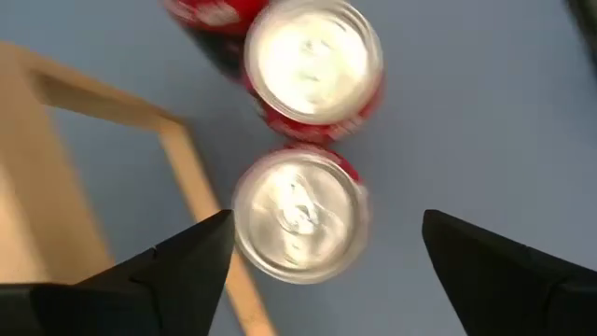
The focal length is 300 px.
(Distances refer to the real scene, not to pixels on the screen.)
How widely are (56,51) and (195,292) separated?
289 mm

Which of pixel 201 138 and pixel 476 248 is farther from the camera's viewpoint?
pixel 201 138

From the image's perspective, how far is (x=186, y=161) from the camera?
24.0 centimetres

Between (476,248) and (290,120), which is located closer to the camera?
(476,248)

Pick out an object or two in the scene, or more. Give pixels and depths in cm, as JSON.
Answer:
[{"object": "shelf", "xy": [198, 177], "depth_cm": 24.2}]

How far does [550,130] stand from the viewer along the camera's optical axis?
0.24 m

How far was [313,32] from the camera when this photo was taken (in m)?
0.13

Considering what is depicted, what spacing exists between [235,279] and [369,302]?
0.11m

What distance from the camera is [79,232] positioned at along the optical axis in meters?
0.09

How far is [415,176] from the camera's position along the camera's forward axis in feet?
0.80

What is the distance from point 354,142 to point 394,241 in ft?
0.28

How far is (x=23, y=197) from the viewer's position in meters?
0.08

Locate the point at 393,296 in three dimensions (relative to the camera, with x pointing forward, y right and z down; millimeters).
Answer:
(244, 75, 102)

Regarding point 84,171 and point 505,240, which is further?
point 84,171

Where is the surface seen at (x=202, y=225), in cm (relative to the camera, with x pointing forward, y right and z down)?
(9.1, -3.0, 1.6)

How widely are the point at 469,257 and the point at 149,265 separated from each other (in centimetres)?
8.0

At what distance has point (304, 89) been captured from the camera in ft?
0.41

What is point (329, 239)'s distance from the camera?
13.3cm
